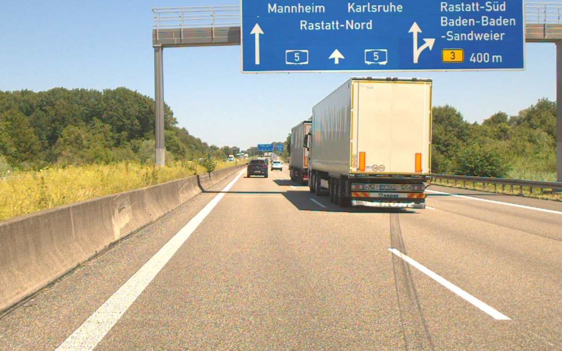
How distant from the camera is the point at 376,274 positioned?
10086mm

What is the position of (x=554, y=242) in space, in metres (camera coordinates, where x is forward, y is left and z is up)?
(14.71, -5.45, -1.27)

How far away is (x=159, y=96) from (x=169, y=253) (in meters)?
23.5

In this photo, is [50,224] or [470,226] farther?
[470,226]

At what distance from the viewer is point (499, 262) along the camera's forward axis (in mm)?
11655

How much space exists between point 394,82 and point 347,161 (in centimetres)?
325

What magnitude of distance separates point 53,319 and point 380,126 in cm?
1568

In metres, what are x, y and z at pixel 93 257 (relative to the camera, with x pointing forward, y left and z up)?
(11.05, 2.84, -1.18)

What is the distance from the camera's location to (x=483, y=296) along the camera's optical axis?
8.57 m

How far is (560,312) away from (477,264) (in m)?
3.55

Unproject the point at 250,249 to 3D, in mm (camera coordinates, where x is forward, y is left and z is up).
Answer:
(12800, 533, -1231)

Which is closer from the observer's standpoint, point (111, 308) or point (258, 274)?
point (111, 308)

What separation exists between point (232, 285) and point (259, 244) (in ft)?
14.5

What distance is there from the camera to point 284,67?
34.6 meters

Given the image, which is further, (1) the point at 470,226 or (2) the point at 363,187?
(2) the point at 363,187

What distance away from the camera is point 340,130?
25.6 m

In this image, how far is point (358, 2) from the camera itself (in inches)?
1363

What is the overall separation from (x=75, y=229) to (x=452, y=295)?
550 centimetres

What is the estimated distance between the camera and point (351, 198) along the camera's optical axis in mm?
24169

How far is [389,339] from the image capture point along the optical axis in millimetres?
6460

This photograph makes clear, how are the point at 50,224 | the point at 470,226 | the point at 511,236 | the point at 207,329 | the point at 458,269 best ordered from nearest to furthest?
the point at 207,329, the point at 50,224, the point at 458,269, the point at 511,236, the point at 470,226

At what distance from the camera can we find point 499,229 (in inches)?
683

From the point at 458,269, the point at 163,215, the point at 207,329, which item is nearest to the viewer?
the point at 207,329
